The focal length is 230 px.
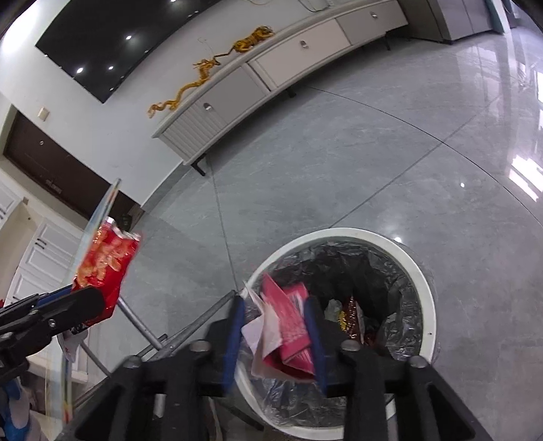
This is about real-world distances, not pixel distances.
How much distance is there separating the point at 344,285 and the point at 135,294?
1249 millimetres

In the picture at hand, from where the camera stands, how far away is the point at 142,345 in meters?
0.843

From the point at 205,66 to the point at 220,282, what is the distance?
1.174 m

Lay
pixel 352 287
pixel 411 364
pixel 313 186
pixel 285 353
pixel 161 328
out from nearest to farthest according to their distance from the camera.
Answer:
pixel 411 364 < pixel 285 353 < pixel 352 287 < pixel 313 186 < pixel 161 328

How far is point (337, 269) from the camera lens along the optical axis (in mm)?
287

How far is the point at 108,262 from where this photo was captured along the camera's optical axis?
11.8 centimetres

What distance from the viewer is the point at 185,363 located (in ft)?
0.210

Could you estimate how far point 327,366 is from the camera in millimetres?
65

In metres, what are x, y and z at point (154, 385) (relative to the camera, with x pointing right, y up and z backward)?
(-0.041, -0.055, -0.056)

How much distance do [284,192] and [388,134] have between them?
42.9 centimetres

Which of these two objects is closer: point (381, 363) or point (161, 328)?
point (381, 363)

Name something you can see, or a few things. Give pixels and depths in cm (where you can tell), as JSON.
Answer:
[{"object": "pink packet", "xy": [292, 328], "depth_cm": 10.4}, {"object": "bin", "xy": [419, 286], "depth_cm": 18.4}, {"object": "dark screen", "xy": [129, 35]}, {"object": "black liner", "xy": [352, 261], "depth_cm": 26.3}, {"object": "dark door", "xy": [51, 172]}]

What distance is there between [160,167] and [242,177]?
2.767ft

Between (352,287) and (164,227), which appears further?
(164,227)

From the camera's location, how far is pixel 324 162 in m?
0.780

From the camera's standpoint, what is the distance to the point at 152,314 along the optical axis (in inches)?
35.45

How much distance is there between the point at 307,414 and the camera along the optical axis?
163mm

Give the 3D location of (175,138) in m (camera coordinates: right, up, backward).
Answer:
(-0.523, 0.463, -1.131)
